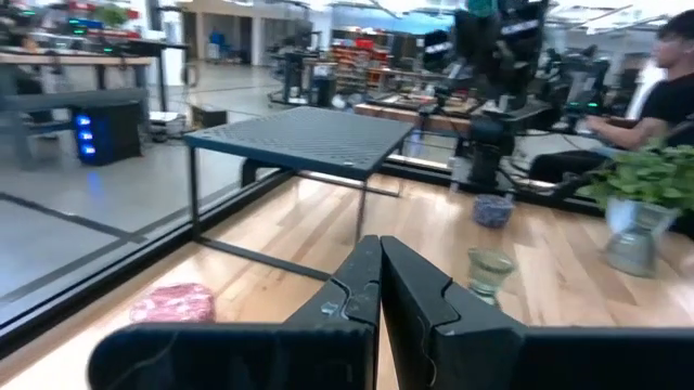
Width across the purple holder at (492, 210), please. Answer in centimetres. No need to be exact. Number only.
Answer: 6
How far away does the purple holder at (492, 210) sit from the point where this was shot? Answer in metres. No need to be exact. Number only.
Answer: 0.58
